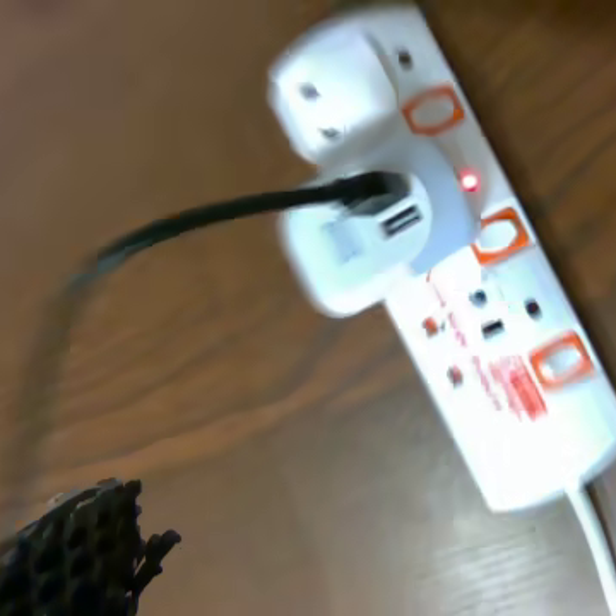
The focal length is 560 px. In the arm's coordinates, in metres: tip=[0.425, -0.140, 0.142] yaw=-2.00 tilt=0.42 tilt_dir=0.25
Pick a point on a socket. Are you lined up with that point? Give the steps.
Socket: pixel (510, 349)
Where the gripper would land: (485, 361)
Error right in the picture: about 0.010 m
Error up in the picture: about 0.005 m
Picture right, in the arm's axes = (cos(yaw), sin(yaw)) = (cos(-2.00), sin(-2.00)) = (-0.416, -0.909)
Picture up, in the arm's axes = (-sin(yaw), cos(yaw)) = (0.909, -0.416)
Move = error right * picture right + error up * picture up = 0.010 * (-0.416, -0.909) + 0.005 * (0.909, -0.416) = (0.000, -0.011) m
New position = tip + move = (0.425, -0.140) + (0.000, -0.011) = (0.425, -0.151) m
Length of the move = sqrt(0.000^2 + (-0.011)^2) = 0.011 m
Lined up (within 0.02 m)? 0.011 < 0.02, so yes
